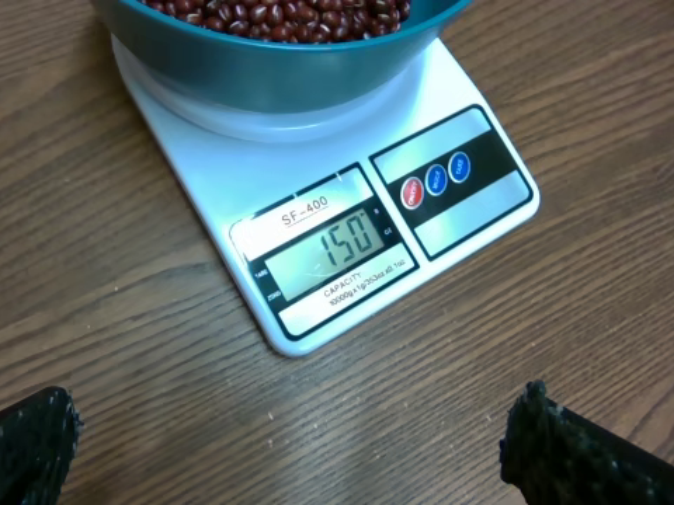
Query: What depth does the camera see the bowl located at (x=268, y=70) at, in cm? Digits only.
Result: 13.7
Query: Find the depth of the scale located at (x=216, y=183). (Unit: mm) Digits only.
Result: 196
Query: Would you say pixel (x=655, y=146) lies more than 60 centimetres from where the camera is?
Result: Nope
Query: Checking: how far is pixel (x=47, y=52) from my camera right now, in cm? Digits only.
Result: 21.9
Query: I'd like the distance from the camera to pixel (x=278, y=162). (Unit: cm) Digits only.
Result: 20.3
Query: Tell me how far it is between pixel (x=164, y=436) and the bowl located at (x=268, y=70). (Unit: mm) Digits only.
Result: 147
